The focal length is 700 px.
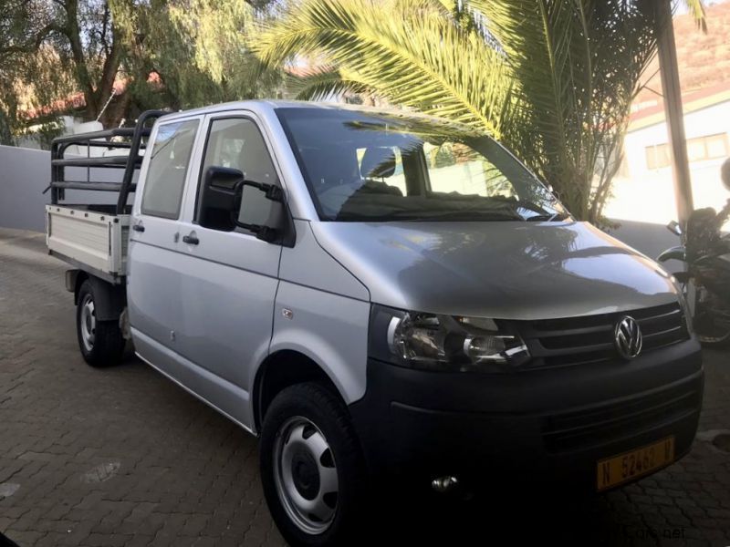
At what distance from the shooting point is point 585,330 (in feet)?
8.60

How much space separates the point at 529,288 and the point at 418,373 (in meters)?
0.56

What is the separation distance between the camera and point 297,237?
306 centimetres

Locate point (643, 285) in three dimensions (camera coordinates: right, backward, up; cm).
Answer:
(117, -295, -5)

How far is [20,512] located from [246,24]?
16.9 metres

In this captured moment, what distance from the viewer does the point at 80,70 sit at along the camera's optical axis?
65.7ft

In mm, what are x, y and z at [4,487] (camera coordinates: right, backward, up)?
(-1922, -3723, -1140)

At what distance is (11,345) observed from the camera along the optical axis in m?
6.59

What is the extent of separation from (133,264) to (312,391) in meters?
2.30

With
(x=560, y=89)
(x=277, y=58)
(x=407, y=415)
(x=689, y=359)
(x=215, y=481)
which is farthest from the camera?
(x=277, y=58)

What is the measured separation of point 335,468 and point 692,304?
211 inches

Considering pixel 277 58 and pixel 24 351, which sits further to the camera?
pixel 277 58

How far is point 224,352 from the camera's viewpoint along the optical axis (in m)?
3.52

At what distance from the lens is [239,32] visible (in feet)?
61.7

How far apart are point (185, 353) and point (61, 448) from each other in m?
1.05

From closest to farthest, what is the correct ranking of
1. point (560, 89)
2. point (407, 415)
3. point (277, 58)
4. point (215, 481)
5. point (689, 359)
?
point (407, 415)
point (689, 359)
point (215, 481)
point (560, 89)
point (277, 58)

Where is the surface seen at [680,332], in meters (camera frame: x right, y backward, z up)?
(1.35, -2.99, -0.25)

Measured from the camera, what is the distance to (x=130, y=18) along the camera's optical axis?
60.8ft

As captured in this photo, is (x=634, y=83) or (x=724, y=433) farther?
(x=634, y=83)

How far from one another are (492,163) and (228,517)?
7.77ft

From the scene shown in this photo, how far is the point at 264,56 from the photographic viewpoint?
7672mm

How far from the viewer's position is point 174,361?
13.6ft

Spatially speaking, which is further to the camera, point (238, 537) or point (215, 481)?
point (215, 481)
